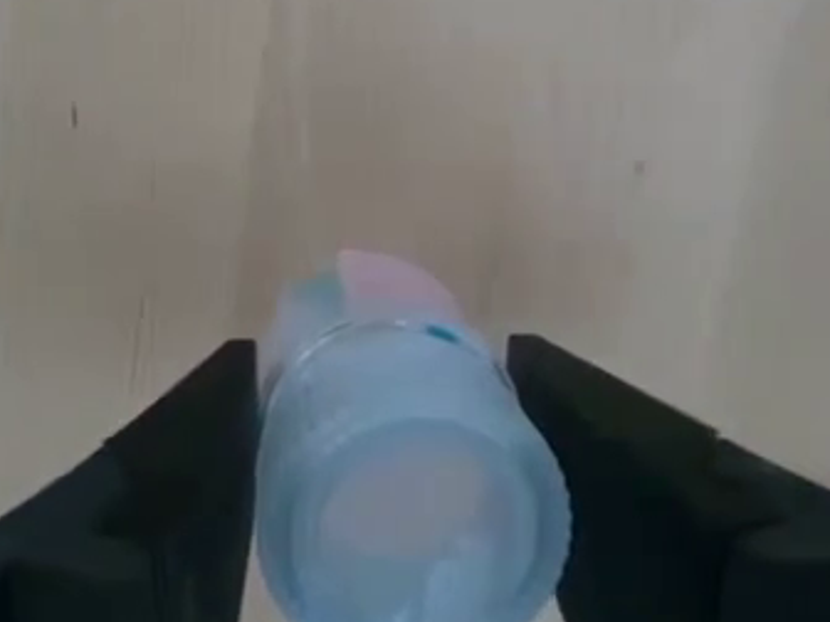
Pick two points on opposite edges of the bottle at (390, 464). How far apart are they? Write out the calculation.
Real size ~ 3.0 cm
Endpoints: (255, 464), (557, 464)
Apparent size = 557 - 255 = 302 px
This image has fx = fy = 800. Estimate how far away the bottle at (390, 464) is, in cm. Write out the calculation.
Distance = focal length * real size / apparent size = 800 * 3.0 / 302 = 7.9 cm
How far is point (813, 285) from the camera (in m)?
0.150
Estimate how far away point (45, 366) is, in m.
0.159
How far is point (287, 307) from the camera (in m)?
0.154
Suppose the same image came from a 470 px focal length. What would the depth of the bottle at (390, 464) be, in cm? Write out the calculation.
Distance = focal length * real size / apparent size = 470 * 3.0 / 302 = 4.7 cm
